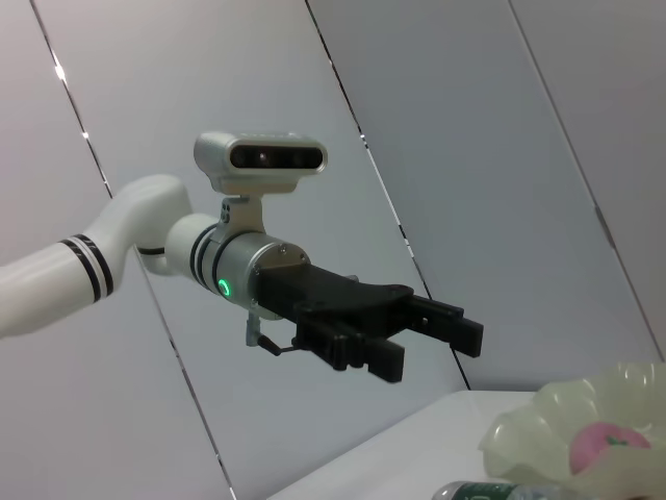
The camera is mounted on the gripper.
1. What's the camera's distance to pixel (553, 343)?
approximately 0.807 meters
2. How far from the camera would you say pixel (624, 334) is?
approximately 0.698 meters
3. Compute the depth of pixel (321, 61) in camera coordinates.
approximately 1.025 meters
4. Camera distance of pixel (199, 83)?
approximately 0.949 meters
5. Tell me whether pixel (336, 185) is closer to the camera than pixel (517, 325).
no
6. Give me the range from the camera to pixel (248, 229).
approximately 0.476 meters
